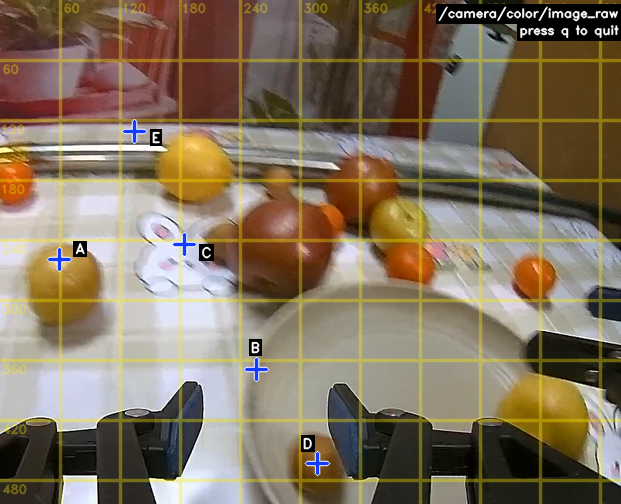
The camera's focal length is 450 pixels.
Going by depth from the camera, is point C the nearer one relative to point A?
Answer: No.
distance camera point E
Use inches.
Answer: 18.4 inches.
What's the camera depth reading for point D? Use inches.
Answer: 6.7 inches.
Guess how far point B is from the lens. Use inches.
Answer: 8.0 inches.
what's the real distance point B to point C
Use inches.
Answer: 5.5 inches.
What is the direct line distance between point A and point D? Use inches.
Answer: 6.5 inches.
